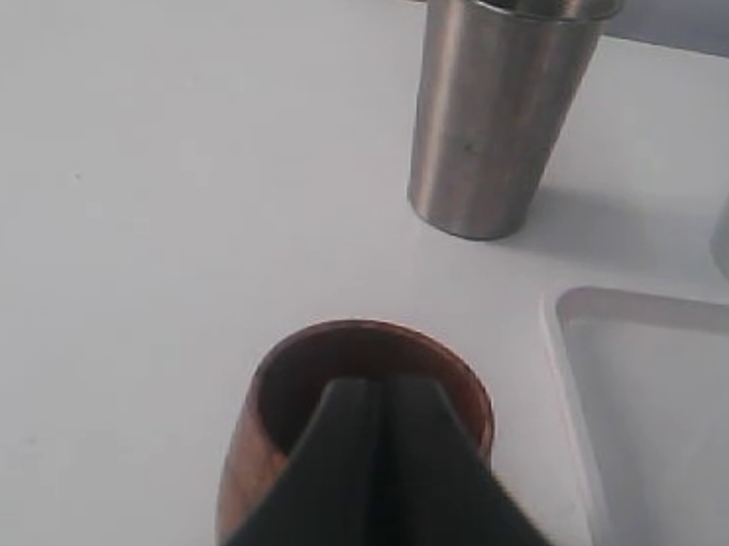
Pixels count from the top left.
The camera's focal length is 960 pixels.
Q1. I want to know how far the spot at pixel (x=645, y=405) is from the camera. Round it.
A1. about 40 centimeters

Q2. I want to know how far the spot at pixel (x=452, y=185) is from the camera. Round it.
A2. about 45 centimeters

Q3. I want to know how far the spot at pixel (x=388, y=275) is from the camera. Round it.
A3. about 44 centimeters

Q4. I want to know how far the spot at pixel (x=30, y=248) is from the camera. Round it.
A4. about 42 centimeters

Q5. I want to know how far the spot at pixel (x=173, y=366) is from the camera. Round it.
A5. about 37 centimeters

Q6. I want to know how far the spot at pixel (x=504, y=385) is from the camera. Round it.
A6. about 39 centimeters

